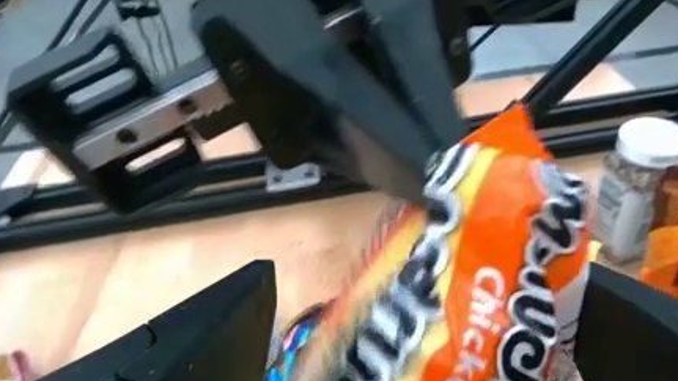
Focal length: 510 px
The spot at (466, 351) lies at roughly 7 cm from the camera.
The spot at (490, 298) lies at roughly 7 cm from the camera.
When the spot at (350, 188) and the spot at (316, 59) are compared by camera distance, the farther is the spot at (350, 188).
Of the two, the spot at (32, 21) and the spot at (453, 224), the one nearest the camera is the spot at (453, 224).
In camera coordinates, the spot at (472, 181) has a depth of 8 cm.
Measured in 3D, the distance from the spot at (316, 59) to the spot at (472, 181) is 5 cm.
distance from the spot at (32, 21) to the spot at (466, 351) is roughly 421 cm
